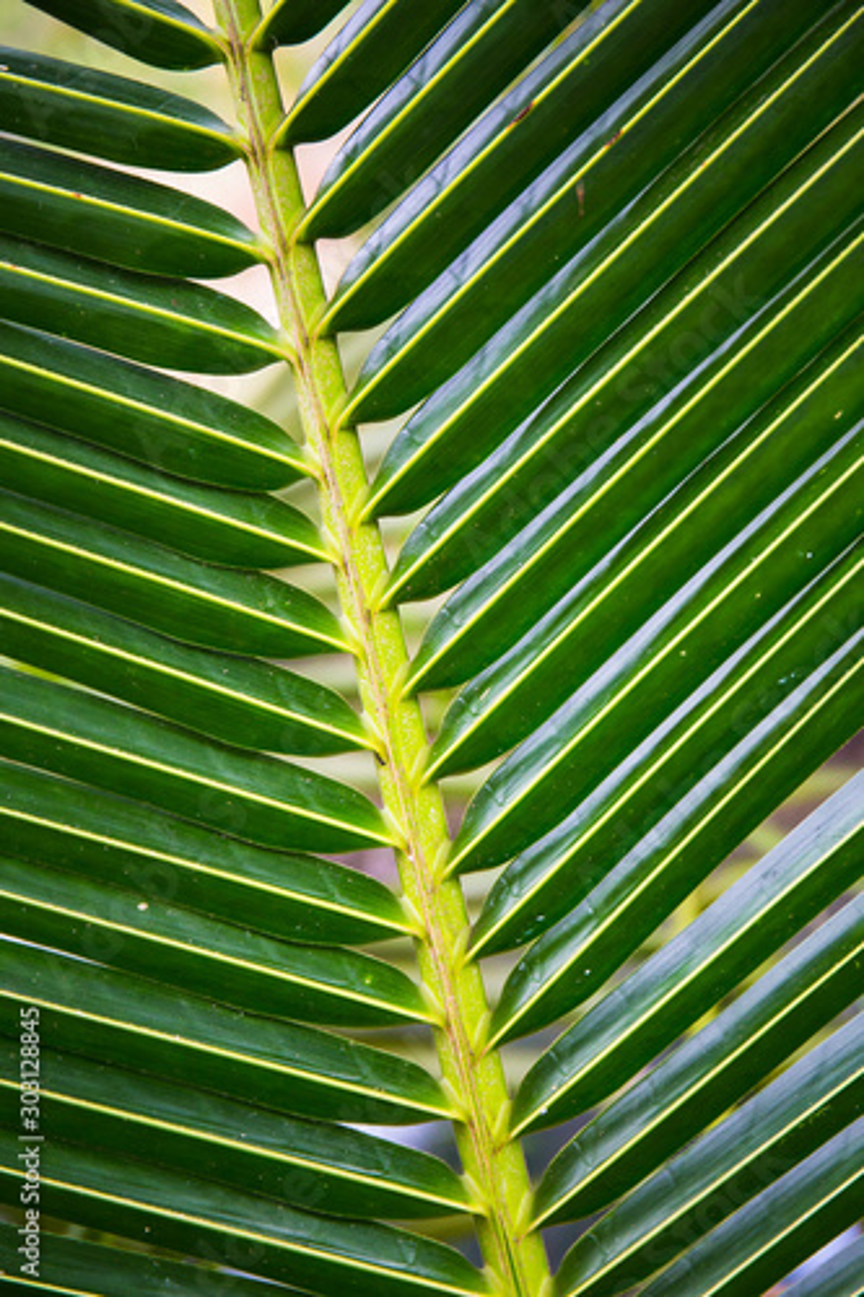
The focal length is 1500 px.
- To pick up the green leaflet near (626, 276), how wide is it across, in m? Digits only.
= 0.03
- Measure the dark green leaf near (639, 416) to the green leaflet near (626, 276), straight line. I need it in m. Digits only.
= 0.06
